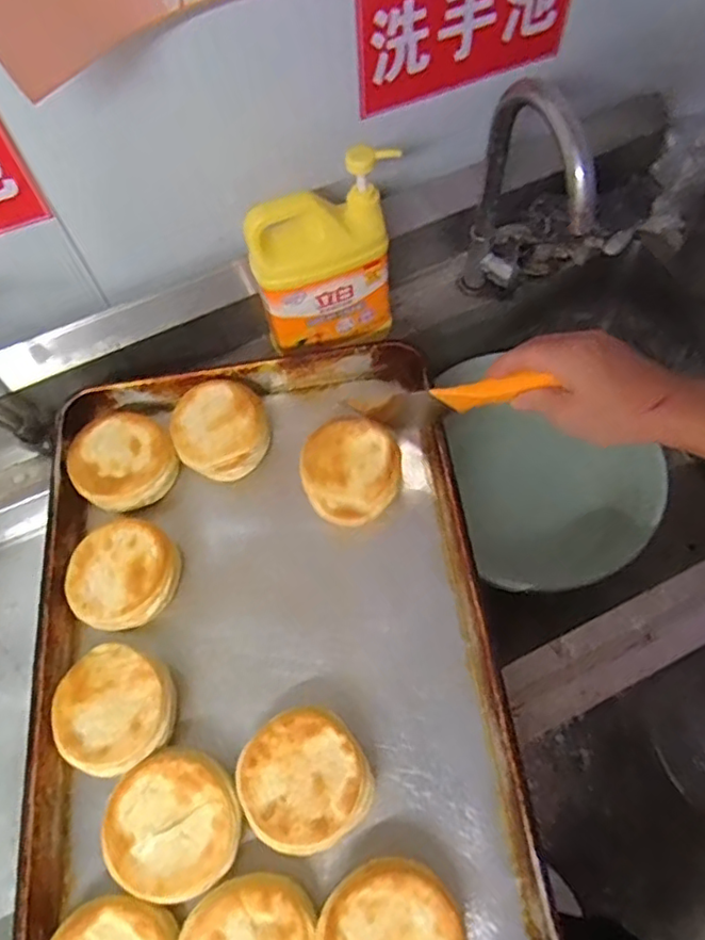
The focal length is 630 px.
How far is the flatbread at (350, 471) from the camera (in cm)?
63.0
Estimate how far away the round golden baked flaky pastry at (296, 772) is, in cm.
52.1
